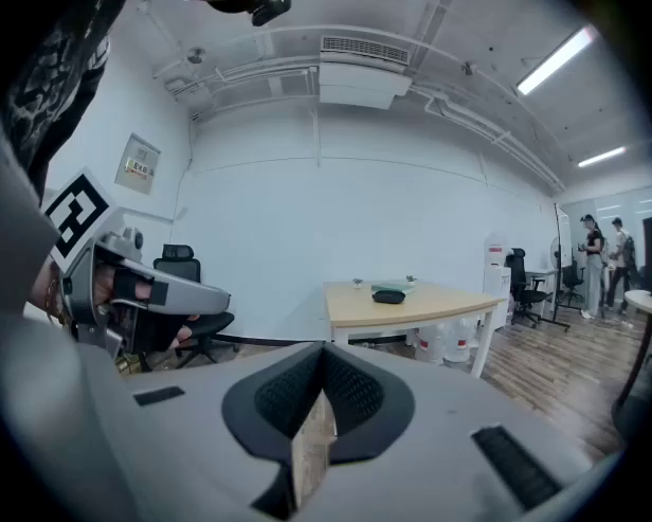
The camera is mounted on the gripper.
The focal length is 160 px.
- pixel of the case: column 390, row 297
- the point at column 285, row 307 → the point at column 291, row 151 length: 183 centimetres
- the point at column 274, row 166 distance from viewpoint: 166 centimetres
